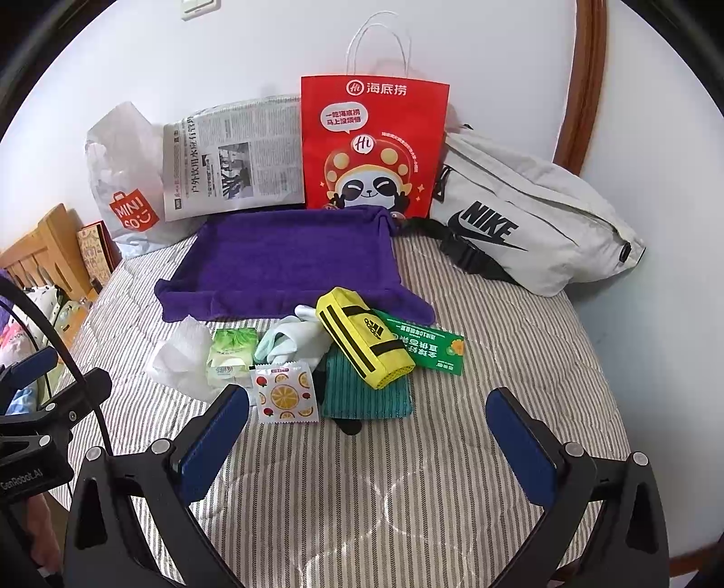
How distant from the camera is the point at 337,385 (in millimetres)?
276

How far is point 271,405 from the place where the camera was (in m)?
0.262

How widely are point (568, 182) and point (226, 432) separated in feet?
1.599

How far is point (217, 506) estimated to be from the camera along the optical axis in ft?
0.630

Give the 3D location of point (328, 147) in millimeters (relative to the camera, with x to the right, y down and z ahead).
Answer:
(-66, -266, 406)

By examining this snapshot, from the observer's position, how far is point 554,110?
40.5 cm

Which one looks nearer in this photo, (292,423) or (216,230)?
(292,423)

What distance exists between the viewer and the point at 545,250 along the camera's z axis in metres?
0.349

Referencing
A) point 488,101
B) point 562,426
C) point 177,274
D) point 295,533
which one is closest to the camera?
point 295,533

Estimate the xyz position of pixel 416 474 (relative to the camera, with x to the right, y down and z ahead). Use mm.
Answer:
(48, 162, 232)

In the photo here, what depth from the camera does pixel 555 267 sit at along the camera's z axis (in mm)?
352

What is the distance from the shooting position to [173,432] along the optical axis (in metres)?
0.236

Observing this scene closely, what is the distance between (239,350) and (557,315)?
1.532ft

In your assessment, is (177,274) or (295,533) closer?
(295,533)

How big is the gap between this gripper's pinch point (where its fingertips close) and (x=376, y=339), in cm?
13.5

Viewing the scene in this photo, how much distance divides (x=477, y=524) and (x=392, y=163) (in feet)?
1.671

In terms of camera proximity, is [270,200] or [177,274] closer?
[177,274]

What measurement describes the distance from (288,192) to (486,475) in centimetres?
51.5

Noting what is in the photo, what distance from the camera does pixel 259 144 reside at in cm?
38.9

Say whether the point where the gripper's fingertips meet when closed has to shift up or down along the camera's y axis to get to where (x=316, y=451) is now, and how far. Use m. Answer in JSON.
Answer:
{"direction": "down", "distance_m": 0.105}

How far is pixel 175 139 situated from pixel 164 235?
0.196 m

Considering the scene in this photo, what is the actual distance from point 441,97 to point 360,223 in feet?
0.872

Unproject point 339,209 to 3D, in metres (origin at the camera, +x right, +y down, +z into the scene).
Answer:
(-0.051, -0.175, 0.474)

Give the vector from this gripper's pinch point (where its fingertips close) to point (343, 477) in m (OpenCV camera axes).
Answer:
(-0.024, 0.125, 0.100)

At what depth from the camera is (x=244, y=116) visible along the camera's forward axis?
351mm

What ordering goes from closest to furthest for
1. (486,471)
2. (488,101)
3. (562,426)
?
(486,471) < (562,426) < (488,101)

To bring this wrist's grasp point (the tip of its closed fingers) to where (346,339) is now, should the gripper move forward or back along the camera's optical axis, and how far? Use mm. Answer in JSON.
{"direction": "forward", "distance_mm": 124}
